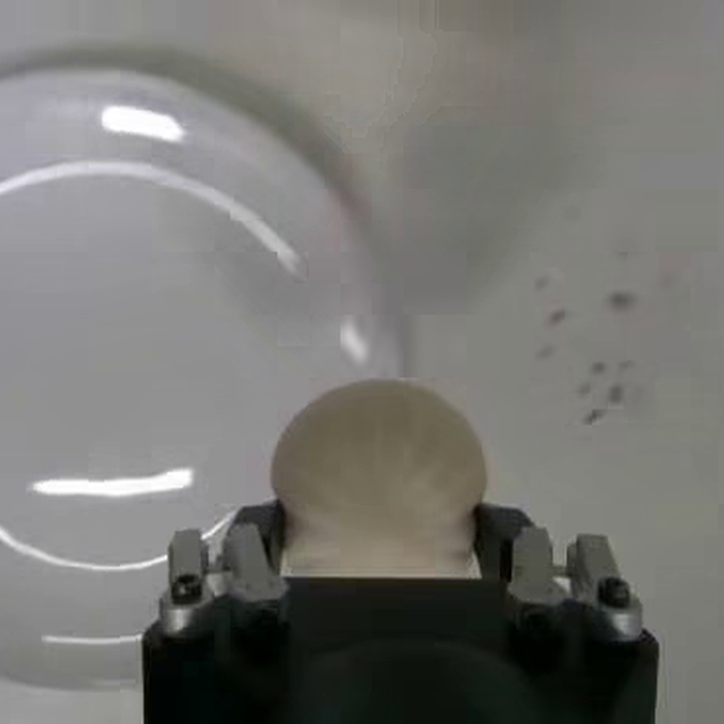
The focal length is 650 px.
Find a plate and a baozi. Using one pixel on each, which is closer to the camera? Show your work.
Plate: at (6, 374), depth ≈ 34.7 cm
Baozi: at (378, 457), depth ≈ 21.5 cm
Depths: 21.5 < 34.7
Closer to the camera: baozi
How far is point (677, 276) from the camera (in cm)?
39.6
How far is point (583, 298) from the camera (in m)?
0.39
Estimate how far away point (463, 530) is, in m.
0.21
